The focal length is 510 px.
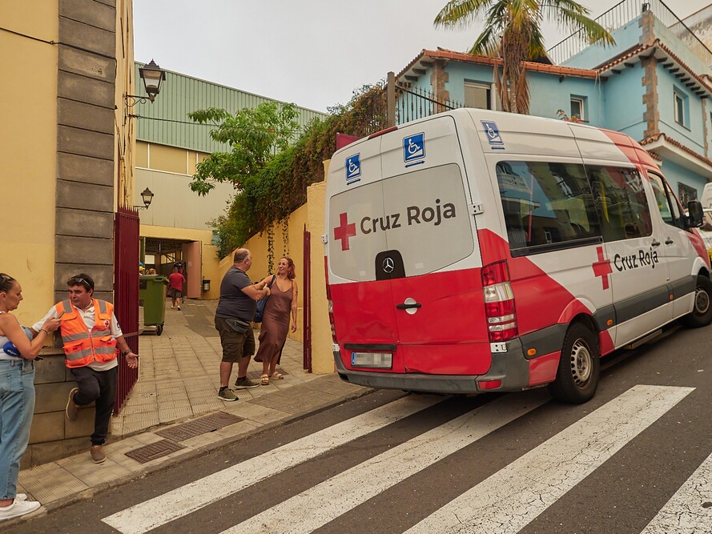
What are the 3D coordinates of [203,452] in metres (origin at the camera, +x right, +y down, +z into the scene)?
(-1.40, 1.70, 4.68)

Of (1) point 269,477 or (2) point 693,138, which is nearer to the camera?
(1) point 269,477

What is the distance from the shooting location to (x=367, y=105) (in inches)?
366

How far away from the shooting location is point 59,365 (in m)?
4.84

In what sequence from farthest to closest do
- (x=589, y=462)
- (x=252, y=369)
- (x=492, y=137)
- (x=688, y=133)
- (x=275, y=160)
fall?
(x=688, y=133)
(x=275, y=160)
(x=252, y=369)
(x=492, y=137)
(x=589, y=462)

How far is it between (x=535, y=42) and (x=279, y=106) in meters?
21.6

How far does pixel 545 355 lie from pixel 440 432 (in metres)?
1.16

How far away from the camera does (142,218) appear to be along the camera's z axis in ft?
91.7

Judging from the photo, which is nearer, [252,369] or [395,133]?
[395,133]

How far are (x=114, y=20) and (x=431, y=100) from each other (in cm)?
530

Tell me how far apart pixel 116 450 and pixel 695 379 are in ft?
18.8

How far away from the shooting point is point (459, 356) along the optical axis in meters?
4.25

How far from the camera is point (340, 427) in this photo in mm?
5025

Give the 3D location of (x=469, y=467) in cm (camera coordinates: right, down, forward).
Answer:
(84, 148, 370)

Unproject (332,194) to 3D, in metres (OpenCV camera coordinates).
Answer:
(-0.25, -0.78, 5.41)

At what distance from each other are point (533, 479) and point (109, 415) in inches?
148

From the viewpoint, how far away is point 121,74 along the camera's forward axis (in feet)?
28.8

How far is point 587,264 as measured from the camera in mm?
4860

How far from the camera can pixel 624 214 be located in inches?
218

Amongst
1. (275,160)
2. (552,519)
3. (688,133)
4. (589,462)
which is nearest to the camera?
(552,519)

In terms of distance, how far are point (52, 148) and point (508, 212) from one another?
172 inches

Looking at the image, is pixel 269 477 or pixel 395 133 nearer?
pixel 269 477

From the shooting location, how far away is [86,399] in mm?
4617
